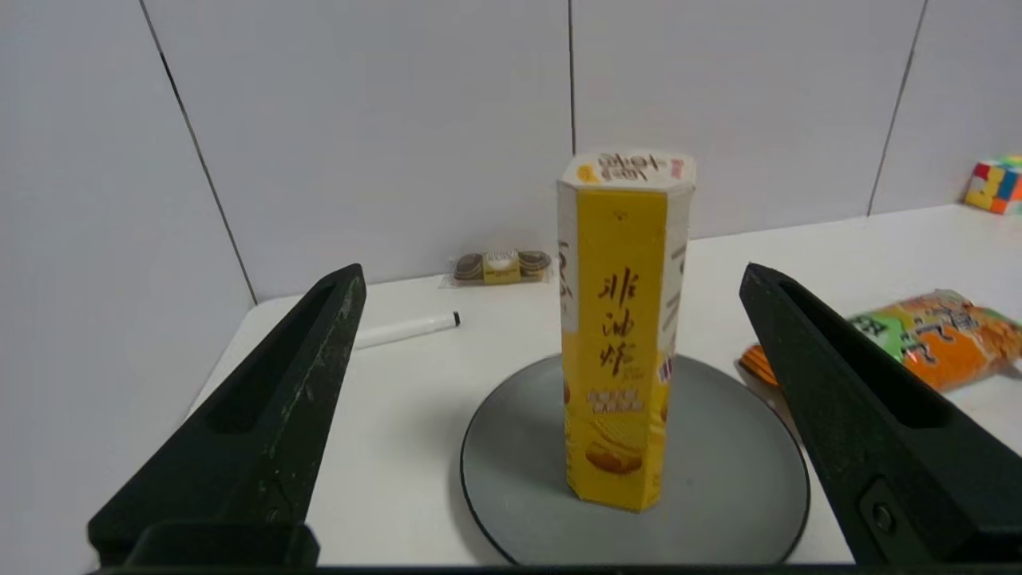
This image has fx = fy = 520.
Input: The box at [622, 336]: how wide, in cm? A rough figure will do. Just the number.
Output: 6
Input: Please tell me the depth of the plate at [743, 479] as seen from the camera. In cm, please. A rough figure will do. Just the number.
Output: 33
